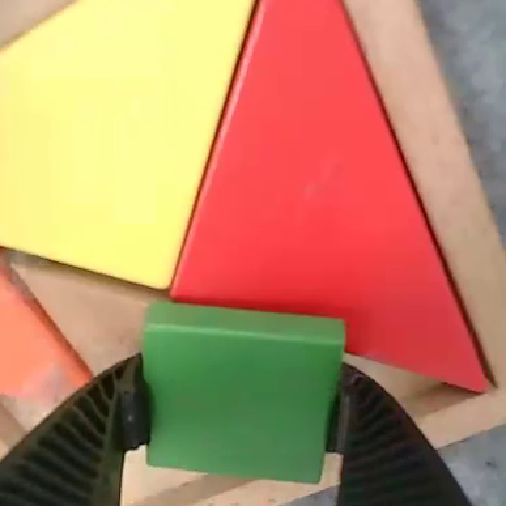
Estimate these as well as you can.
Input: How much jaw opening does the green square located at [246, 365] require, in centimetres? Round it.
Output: 3 cm
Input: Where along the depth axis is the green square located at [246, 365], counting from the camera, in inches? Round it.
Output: 4 in
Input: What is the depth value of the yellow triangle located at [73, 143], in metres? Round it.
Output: 0.10 m
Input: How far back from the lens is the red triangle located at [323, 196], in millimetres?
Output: 107 mm
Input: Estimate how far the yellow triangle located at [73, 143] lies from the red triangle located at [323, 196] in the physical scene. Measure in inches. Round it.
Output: 2 in
